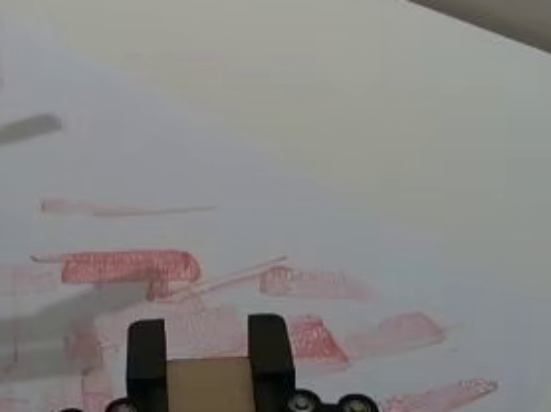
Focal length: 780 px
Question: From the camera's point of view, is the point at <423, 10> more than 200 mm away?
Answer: Yes.

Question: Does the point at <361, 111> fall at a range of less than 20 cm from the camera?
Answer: No.

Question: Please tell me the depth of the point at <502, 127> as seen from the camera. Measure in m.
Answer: 0.313

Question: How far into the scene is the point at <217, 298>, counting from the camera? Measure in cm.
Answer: 23.0

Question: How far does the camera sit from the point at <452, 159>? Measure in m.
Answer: 0.295

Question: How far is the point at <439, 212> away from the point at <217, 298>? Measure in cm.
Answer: 8.7

